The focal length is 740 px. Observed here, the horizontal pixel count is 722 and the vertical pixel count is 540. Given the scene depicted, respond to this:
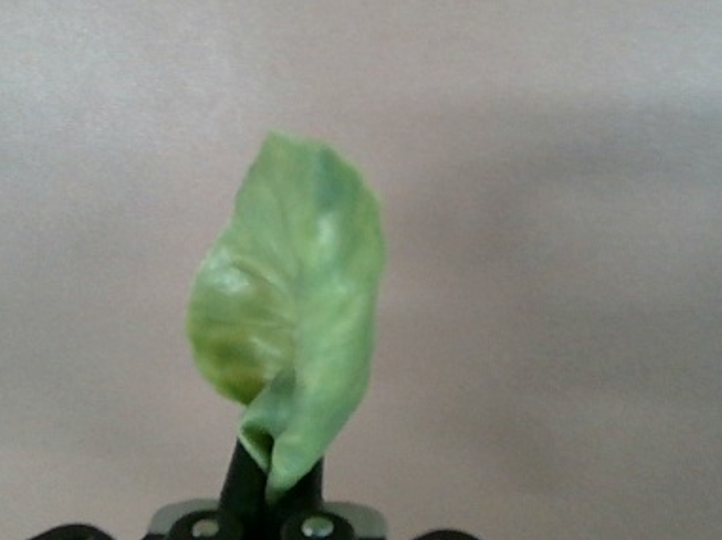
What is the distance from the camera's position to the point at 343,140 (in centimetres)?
28.1

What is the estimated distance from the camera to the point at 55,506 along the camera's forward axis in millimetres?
314

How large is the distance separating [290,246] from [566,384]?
197 mm

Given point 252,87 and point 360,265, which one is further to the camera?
point 252,87

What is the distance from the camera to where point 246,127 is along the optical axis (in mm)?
279

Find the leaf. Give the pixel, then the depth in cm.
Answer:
[288, 314], 14.6 cm

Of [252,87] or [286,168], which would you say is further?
[252,87]

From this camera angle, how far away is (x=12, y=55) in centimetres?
27.1

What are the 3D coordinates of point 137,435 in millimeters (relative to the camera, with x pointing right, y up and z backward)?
(-94, -69, -307)

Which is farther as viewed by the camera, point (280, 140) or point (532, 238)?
point (532, 238)

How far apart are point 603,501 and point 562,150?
14.8 centimetres

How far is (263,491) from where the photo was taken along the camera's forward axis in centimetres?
13.8

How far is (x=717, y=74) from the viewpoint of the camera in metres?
0.28

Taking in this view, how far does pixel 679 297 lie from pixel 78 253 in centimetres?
24.0

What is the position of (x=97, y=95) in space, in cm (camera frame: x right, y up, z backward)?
(-10.3, 6.8, -27.6)

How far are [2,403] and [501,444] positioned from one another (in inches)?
8.21

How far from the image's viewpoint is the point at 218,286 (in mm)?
151

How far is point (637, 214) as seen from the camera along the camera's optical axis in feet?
0.95
